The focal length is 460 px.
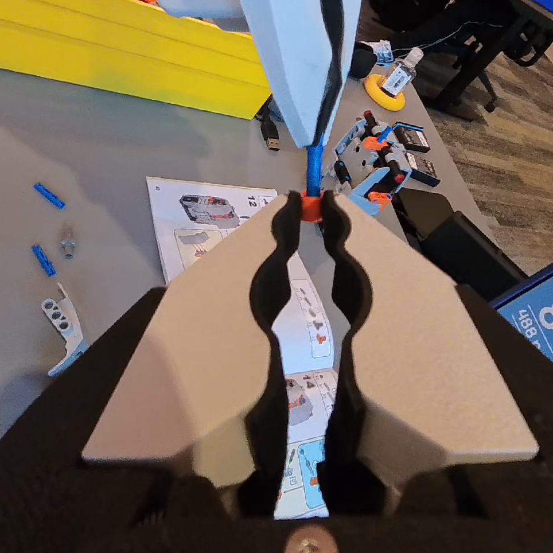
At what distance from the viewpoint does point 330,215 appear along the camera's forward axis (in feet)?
0.399

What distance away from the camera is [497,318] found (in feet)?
0.276

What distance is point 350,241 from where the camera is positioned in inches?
4.25

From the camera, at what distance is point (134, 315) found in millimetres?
92

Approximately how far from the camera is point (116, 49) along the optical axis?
0.379 meters

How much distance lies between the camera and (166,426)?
0.236 ft

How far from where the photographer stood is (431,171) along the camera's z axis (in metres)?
0.601

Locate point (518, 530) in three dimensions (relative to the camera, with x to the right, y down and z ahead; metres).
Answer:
(0.030, 0.030, 0.056)

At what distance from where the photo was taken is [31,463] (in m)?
0.070

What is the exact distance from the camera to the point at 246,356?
0.082 m

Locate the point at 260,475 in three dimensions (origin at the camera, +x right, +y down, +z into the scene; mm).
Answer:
(-7, 122, 306)

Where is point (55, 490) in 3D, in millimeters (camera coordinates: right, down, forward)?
(-28, 27, 66)
